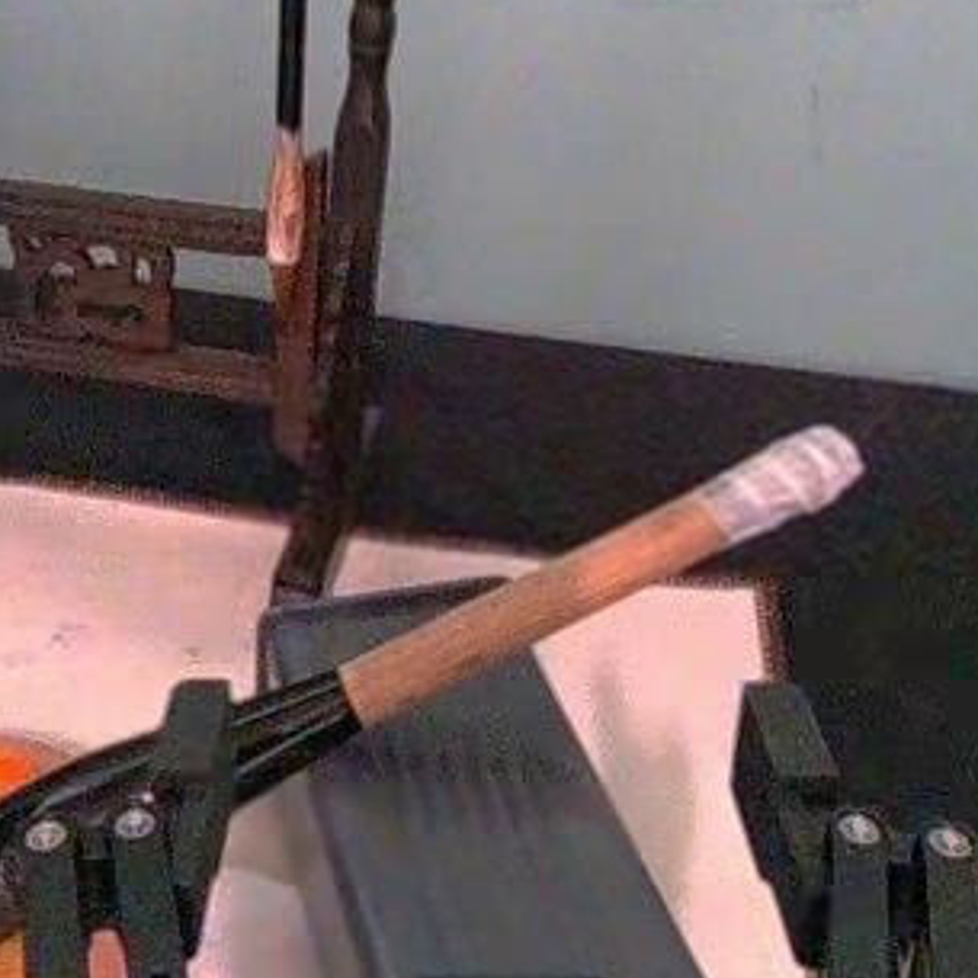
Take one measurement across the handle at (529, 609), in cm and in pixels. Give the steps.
True span ≈ 11.5 cm
Opposite edges: (349, 700), (854, 448)
Apparent span = √((854 - 349)² + (700 - 448)²) = 564 px
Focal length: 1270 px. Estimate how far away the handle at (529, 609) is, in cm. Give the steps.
Depth = focal length · true span / apparent span = 1270 · 11.5 / 564 = 25.9 cm
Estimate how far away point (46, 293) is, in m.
0.370
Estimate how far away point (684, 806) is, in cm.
31.1
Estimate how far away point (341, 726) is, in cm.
24.9
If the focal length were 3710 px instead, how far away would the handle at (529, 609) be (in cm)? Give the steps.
Depth = focal length · true span / apparent span = 3710 · 11.5 / 564 = 75.6 cm
